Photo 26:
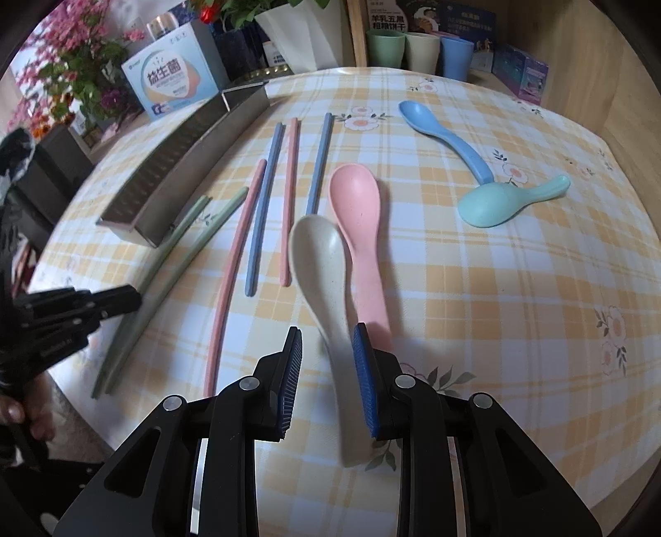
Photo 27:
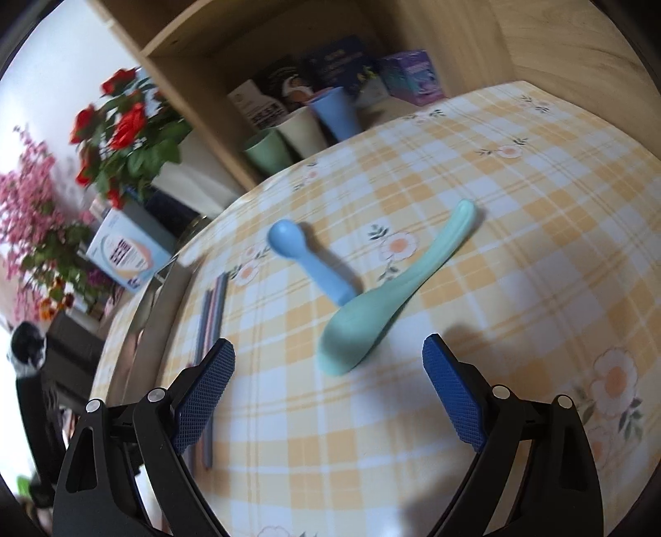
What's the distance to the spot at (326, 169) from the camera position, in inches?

13.7 in.

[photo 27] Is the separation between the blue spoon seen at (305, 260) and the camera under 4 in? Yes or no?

No.

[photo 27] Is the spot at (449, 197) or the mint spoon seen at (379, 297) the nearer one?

The mint spoon seen at (379, 297).

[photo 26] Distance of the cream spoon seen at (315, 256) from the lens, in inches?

6.0 in.

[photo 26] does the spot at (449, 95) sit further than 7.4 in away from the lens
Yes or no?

Yes.

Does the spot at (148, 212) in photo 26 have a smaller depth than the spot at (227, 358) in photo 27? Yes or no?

No.

